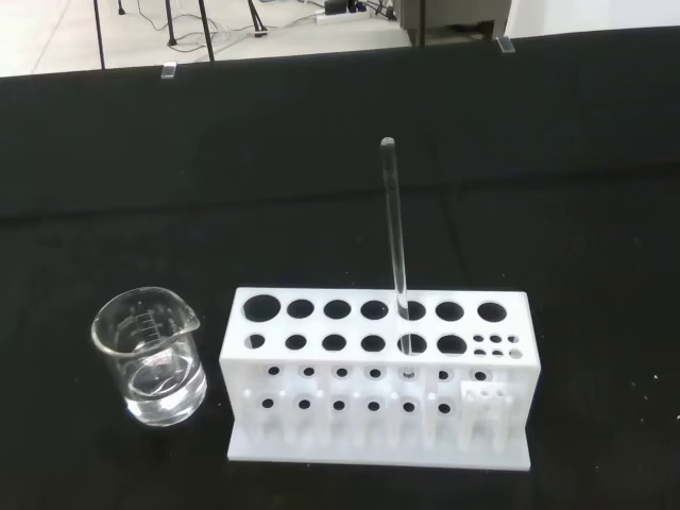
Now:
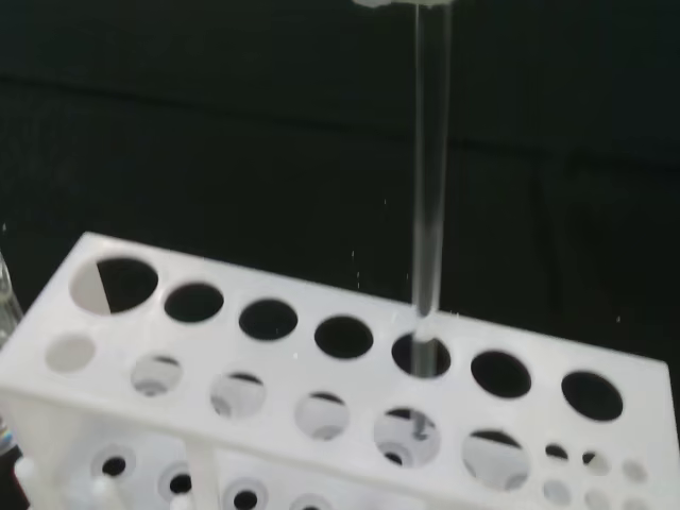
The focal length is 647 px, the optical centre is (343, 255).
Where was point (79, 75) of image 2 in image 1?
[162, 195]
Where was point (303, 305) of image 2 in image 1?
[351, 300]
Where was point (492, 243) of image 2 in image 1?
[443, 249]
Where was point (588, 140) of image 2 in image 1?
[491, 171]
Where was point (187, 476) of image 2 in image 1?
[306, 402]
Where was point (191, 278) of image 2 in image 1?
[295, 298]
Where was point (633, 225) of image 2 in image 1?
[525, 221]
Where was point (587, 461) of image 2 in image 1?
[491, 339]
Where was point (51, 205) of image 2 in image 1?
[179, 280]
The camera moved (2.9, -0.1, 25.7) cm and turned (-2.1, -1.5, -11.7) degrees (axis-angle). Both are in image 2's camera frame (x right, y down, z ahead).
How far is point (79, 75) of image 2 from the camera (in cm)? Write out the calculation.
Match in image 1: (162, 195)
Lens distortion: small
Without the rotation = (162, 195) rotated by (2.1, 1.5, 11.7) degrees = (197, 138)
Shift in x = 197 - 79 = 118 px
Pixels from centre = 197 - 343 = -146 px
Depth = (focal length * move right - pixels from centre * move ahead) / shift = (647 * 2.9 - (-146) * 25.7) / 118 = (1876.3 - (-3752.2)) / 118 = 5628.5 / 118 = 47.7 cm
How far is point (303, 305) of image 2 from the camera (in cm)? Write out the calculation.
Match in image 1: (351, 300)
Lens distortion: small
Without the rotation = (351, 300) rotated by (2.1, 1.5, 11.7) degrees = (361, 279)
Shift in x = 361 - 303 = 58 px
Pixels from centre = 361 - 343 = 18 px
Depth = (focal length * move right - pixels from centre * move ahead) / shift = (647 * 2.9 - 18 * 25.7) / 58 = (1876.3 - 462.6) / 58 = 1413.7 / 58 = 24.4 cm
